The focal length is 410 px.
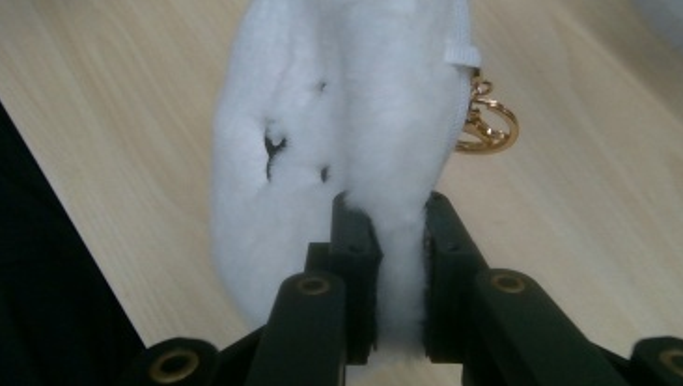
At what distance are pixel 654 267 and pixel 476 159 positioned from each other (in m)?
0.090

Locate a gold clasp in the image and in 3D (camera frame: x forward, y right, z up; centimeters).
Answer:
[487, 127], at (19.0, 6.9, 3.1)

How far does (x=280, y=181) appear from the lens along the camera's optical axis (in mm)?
139

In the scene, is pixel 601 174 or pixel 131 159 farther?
pixel 131 159

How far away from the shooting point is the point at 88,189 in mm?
211

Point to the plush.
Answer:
(348, 109)

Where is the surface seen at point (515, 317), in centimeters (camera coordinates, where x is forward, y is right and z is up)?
(6.2, 2.7, -1.9)

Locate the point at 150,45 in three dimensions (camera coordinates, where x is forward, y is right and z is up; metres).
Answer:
(0.219, -0.103, 0.079)

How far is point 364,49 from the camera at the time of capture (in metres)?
0.090

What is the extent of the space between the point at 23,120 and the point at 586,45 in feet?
0.965

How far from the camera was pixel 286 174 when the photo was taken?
136mm

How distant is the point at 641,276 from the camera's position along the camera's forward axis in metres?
0.175

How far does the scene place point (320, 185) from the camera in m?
0.125

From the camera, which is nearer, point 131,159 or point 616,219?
point 616,219

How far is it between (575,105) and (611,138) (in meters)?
0.022

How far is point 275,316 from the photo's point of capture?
0.211 ft

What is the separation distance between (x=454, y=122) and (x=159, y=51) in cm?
18.6

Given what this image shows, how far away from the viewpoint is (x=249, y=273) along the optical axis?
16.0 cm

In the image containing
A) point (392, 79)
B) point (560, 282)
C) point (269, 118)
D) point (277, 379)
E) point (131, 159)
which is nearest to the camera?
point (277, 379)
